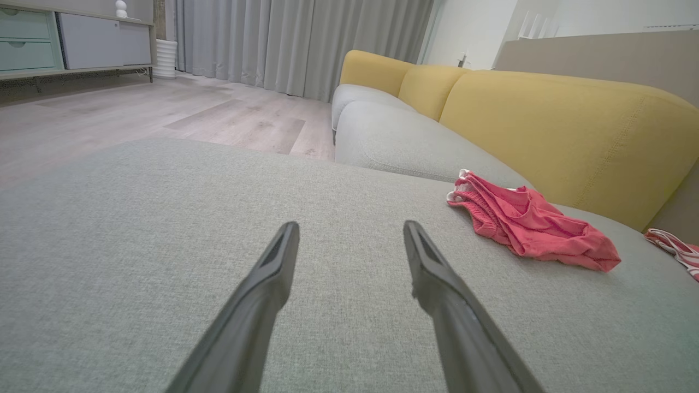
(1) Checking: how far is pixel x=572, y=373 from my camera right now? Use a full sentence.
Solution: The camera sees pixel x=572, y=373 at a depth of 196 mm.
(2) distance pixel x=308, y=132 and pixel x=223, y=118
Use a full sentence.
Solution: The distance separating pixel x=308, y=132 and pixel x=223, y=118 is roughly 612 mm.
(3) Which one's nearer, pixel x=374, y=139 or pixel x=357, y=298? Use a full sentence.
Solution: Pixel x=374, y=139 and pixel x=357, y=298 differ in depth, and the closer of them is pixel x=357, y=298.
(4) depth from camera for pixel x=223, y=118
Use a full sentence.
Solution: Pixel x=223, y=118 is at a depth of 1904 mm.
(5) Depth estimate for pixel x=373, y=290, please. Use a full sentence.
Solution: Pixel x=373, y=290 lies at roughly 220 mm from the camera.
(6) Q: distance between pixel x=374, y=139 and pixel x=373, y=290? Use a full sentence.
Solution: Pixel x=373, y=290 lies at a distance from pixel x=374, y=139 of about 653 mm.
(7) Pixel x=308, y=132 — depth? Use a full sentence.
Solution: The z-distance from the camera to pixel x=308, y=132 is 2037 mm.
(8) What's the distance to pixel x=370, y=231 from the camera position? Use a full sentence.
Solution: Seen from the camera, pixel x=370, y=231 lies at a depth of 288 mm.
